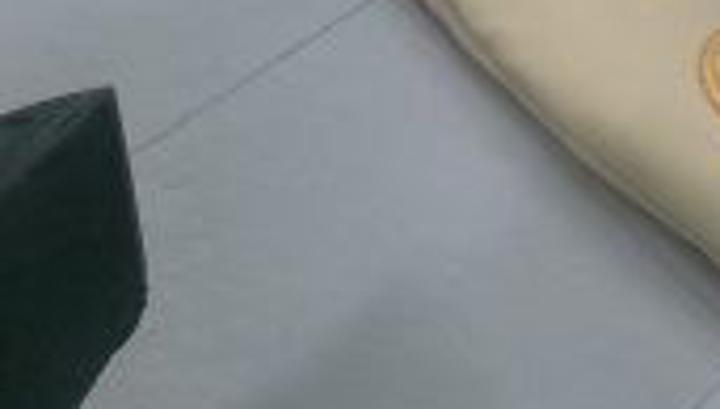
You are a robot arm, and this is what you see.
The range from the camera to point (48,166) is 82mm.
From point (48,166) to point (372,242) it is 76mm.
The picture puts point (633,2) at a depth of 159mm.
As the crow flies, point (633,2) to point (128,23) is 91mm.
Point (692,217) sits 143mm from the camera.
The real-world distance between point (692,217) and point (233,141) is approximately 78mm.
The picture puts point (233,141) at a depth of 160mm.
